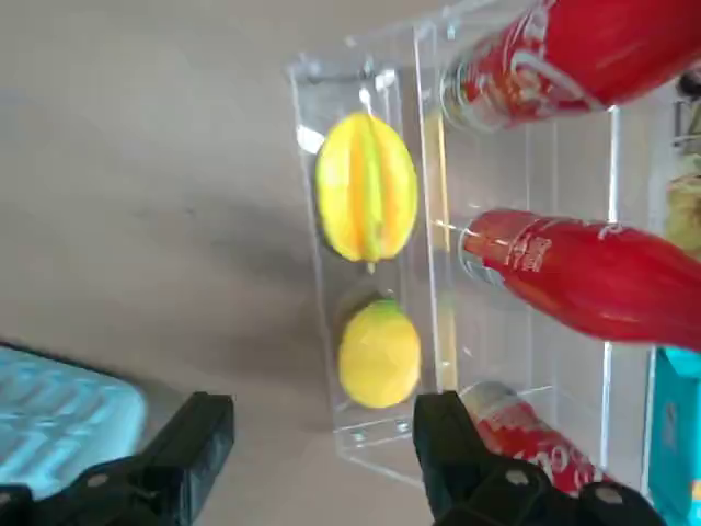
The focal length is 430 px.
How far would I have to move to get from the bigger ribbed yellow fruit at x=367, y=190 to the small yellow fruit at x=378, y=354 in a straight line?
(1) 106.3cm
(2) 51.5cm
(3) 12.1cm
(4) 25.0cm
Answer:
3
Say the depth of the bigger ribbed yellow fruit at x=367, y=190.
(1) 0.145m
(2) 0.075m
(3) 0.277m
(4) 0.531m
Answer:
3
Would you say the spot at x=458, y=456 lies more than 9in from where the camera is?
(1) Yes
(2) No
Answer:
2
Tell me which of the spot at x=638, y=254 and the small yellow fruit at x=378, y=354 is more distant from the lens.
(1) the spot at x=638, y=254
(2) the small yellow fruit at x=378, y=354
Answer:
2
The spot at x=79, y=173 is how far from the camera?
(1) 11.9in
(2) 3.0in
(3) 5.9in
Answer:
1
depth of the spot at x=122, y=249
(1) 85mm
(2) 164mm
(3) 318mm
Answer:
3
